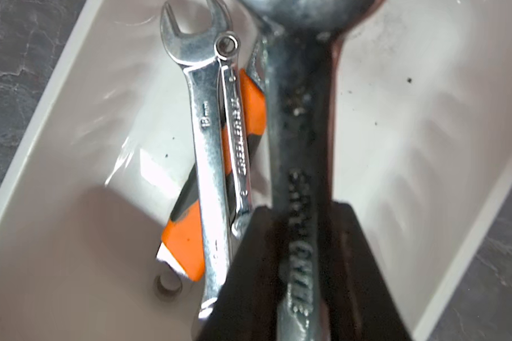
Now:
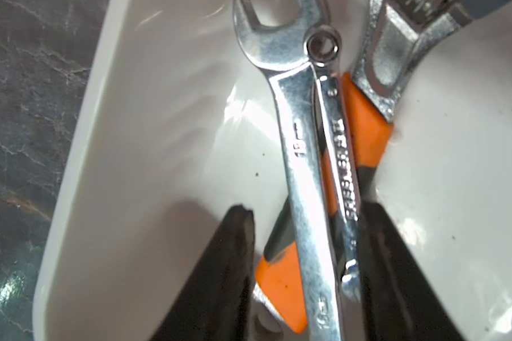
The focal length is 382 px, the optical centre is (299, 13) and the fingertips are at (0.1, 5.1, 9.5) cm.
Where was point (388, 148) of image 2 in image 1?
[269, 121]
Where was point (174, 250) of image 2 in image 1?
[85, 229]
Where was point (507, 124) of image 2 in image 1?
[345, 101]
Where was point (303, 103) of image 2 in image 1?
[210, 88]
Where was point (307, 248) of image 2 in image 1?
[207, 202]
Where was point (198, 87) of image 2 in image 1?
[123, 82]
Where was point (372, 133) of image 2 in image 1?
[259, 110]
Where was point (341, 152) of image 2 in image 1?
[236, 123]
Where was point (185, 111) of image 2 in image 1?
[109, 102]
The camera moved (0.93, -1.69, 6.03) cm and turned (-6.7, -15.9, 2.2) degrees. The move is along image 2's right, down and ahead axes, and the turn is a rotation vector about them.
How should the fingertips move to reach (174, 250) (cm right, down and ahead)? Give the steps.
In image 1: (85, 229)
Lens distortion: small
Without the rotation = (85, 229) rotated by (6.7, 15.9, -2.2) degrees = (222, 161)
Shift in y = 161 - 250 = -89 px
Pixels from centre = 161 - 13 = 148 px
Depth = (focal length * move down - pixels from centre * move ahead) / shift = (382 * (-1.69) - 148 * 6.03) / (-89) = (-645.58 - 892.44) / (-89) = -1538.02 / (-89) = 17.3 cm
Right of the camera: about -5.7 cm
Down from the camera: about 10.1 cm
Offset = (right, down, depth) - fingertips = (-5.7, 10.1, 17.3) - (0.1, 5.1, 9.5) = (-5.8, 5.0, 7.8) cm
Would closing now pinch that exact spot? no
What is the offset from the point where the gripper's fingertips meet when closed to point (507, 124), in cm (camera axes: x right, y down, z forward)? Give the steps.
In image 1: (345, 101)
Lens distortion: small
Without the rotation = (345, 101) rotated by (6.7, 15.9, -2.2) degrees = (460, 56)
Shift in y = 56 - 124 = -68 px
Pixels from centre = 56 - 13 = 43 px
Depth = (focal length * move down - pixels from centre * move ahead) / shift = (382 * (-1.69) - 43 * 6.03) / (-68) = (-645.58 - 259.29) / (-68) = -904.87 / (-68) = 13.3 cm
Right of the camera: about 7.3 cm
Down from the camera: about 3.6 cm
Offset = (right, down, depth) - fingertips = (7.3, 3.6, 13.3) - (0.1, 5.1, 9.5) = (7.2, -1.5, 3.8) cm
Would closing now pinch that exact spot? no
